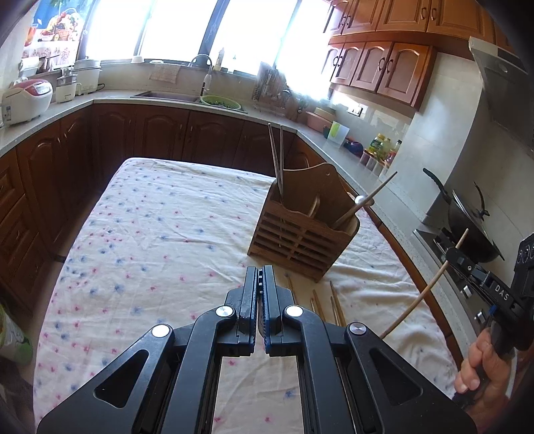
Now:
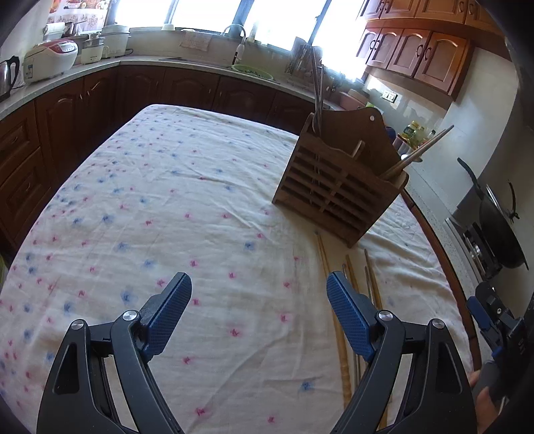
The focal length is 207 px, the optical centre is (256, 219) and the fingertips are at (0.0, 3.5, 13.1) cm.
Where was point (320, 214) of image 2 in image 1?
[288, 261]
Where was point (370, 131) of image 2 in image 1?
[326, 184]
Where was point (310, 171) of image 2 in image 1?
[276, 230]
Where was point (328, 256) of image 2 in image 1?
[297, 294]
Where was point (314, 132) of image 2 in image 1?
[277, 197]
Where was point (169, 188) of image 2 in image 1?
[162, 255]
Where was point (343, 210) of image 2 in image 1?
[306, 256]
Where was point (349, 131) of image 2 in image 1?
[307, 188]
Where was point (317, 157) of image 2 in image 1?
[281, 219]
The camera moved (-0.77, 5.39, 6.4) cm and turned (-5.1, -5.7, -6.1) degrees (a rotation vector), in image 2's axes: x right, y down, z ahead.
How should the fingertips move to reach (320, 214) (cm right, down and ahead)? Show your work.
In image 1: (288, 261)
Lens distortion: small
With the camera's turn undone = (288, 261) rotated by (5.1, 5.7, 6.1) degrees = (305, 247)
Parallax in y = 247 - 214 = 33 px
Pixels from centre = 247 - 219 = 28 px
Depth = (focal length · move down - pixels from centre · move ahead) / parallax = (207 · 5.39 - 28 · 6.4) / 33 = (1115.73 - 179.2) / 33 = 936.53 / 33 = 28.4 cm
Right of the camera ≈ 9.1 cm
Down from the camera ≈ -0.7 cm
From the fingertips = (right, down, depth) - fingertips = (9.1, -0.7, 28.4) - (0.0, 3.5, 13.1) = (9.1, -4.2, 15.3) cm
Between the fingers? no
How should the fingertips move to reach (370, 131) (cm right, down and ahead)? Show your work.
In image 1: (326, 184)
Lens distortion: too large to triangulate
Depth by eye ≈ 24.0 cm
Right of the camera ≈ 16.0 cm
Down from the camera ≈ -12.4 cm
From the fingertips = (right, down, depth) - fingertips = (16.0, -12.4, 24.0) - (0.0, 3.5, 13.1) = (16.0, -15.9, 10.9) cm
Between the fingers? no
